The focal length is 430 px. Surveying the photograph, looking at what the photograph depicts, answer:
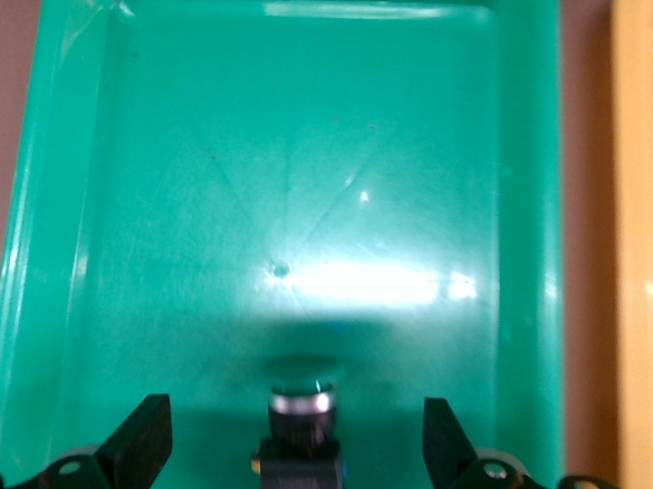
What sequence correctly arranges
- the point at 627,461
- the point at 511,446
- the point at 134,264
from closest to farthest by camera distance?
the point at 627,461 → the point at 511,446 → the point at 134,264

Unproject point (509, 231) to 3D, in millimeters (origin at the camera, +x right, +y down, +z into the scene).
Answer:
(89, -6, 208)

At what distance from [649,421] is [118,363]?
23.8 cm

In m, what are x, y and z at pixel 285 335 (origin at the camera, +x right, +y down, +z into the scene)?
(-0.020, 0.045, 0.211)

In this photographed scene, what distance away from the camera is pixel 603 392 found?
0.651 ft

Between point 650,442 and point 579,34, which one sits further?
point 579,34

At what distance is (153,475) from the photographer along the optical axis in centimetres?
13.4

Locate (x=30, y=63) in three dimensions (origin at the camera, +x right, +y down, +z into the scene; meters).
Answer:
(-0.163, -0.100, 0.240)

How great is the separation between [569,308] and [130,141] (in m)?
0.238

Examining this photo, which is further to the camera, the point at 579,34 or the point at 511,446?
the point at 579,34

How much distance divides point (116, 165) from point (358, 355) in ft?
0.522

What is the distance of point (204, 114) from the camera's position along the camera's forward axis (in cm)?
23.0

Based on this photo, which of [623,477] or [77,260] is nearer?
[623,477]

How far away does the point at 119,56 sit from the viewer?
237mm

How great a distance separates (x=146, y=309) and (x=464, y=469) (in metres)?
0.166

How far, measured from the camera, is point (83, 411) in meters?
0.209

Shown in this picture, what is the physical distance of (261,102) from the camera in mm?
229

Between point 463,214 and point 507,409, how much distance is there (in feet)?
0.308

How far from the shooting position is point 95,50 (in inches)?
9.13

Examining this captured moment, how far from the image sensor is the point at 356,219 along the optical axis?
0.218 metres

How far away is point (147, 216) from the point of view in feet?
0.730

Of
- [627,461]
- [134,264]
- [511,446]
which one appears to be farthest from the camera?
[134,264]

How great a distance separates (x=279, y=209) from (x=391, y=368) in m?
0.096
